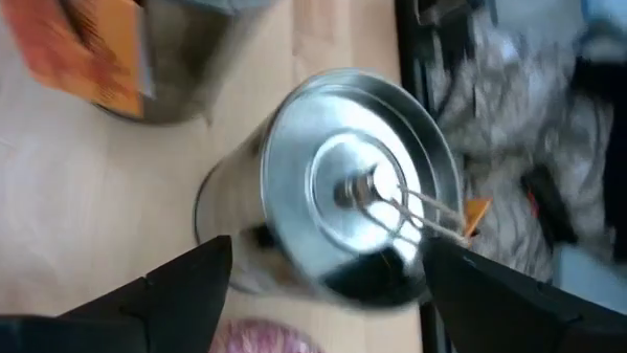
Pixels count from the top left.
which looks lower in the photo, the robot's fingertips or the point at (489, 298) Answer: the point at (489, 298)
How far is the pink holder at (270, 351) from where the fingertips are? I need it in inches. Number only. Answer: 2.2
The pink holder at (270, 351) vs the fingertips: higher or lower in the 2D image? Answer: lower
